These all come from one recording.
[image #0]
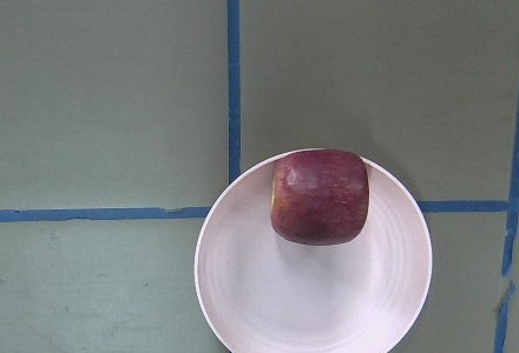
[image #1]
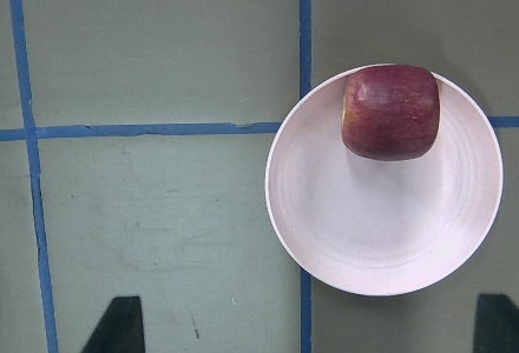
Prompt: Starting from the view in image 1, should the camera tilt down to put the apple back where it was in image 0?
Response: No

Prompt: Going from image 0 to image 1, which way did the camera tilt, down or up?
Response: Down

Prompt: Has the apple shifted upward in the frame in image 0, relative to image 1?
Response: No

